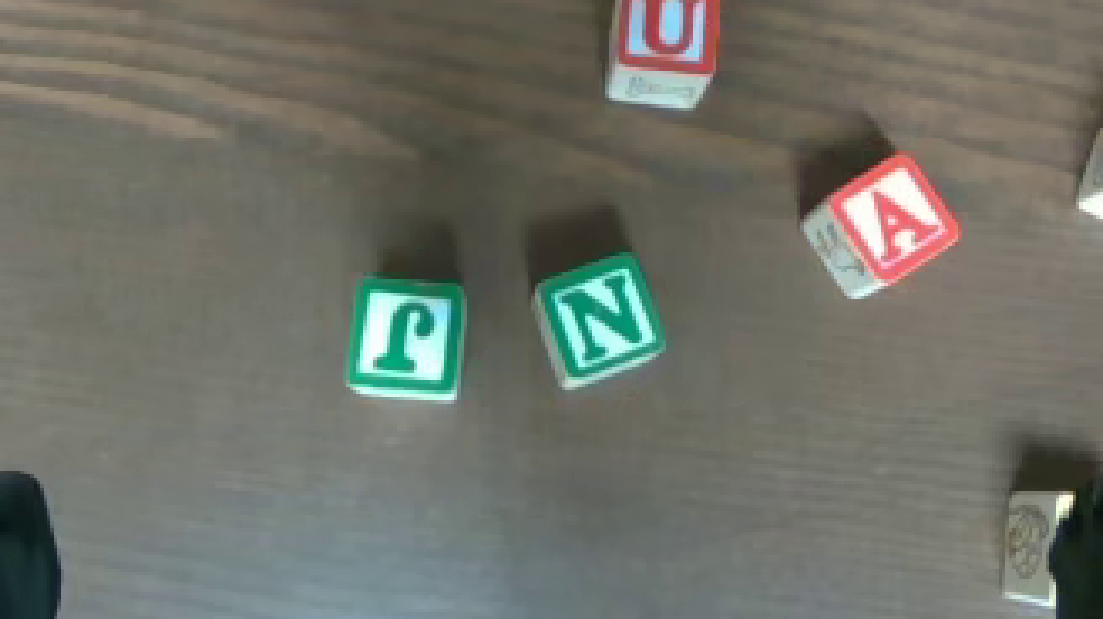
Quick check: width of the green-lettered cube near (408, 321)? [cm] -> 3.1 centimeters
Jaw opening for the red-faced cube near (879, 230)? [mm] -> 37 millimeters
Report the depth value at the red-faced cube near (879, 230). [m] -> 0.315 meters
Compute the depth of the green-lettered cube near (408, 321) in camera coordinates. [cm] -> 30.2 centimeters
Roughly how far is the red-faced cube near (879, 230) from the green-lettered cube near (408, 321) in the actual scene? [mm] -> 137 millimeters
